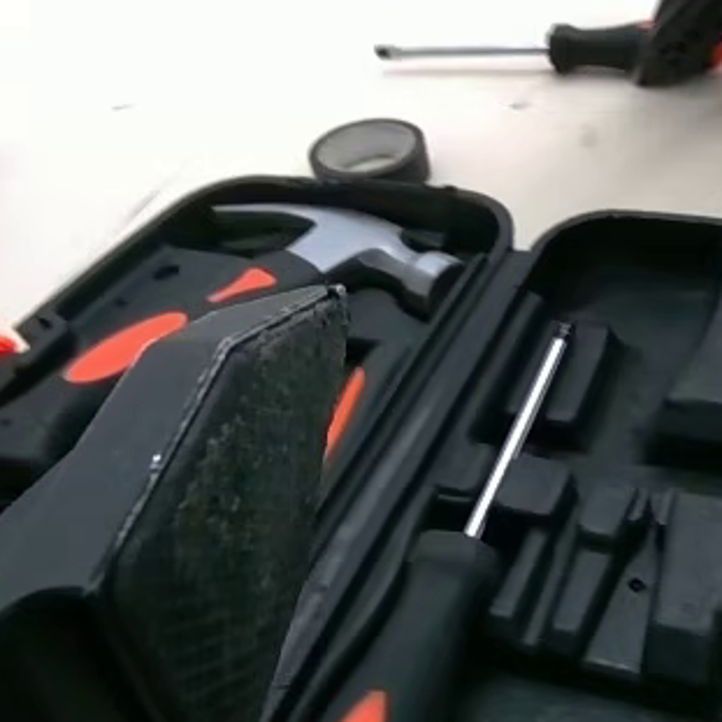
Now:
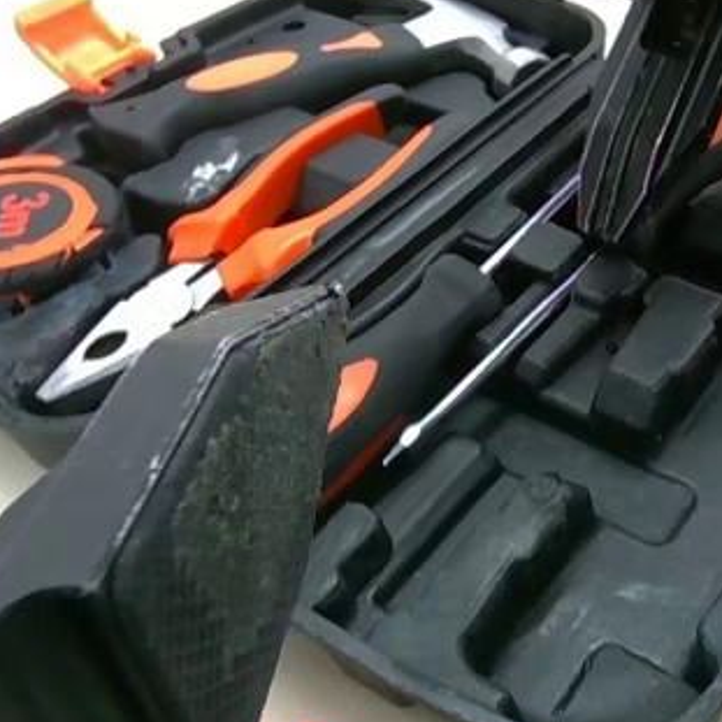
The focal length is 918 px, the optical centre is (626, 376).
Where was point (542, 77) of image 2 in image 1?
[467, 283]
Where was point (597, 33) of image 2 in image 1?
[502, 220]
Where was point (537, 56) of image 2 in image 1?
[449, 260]
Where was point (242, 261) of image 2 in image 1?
hidden
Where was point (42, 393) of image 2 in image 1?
out of view
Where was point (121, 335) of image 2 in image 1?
hidden
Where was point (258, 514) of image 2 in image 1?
on the gripper
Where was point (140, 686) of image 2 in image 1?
on the gripper
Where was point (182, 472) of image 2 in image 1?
on the gripper
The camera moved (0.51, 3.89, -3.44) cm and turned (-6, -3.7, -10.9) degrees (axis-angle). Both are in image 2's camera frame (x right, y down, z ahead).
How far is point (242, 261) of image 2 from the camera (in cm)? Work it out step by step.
In image 1: hidden, so can't triangulate
Depth by eye ≈ 25.2 cm
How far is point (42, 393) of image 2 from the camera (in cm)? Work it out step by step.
In image 1: out of view, so can't triangulate
Depth by eye ≈ 22.8 cm
